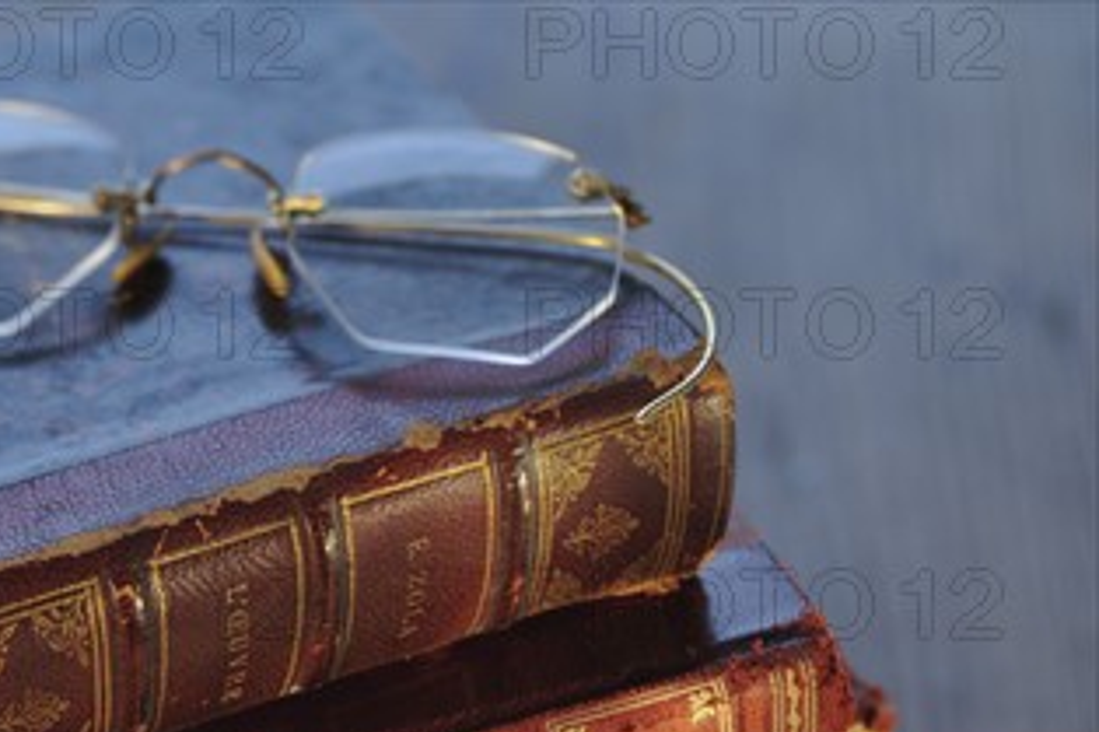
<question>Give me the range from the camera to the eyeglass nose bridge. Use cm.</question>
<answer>Roughly 81.7 centimeters</answer>
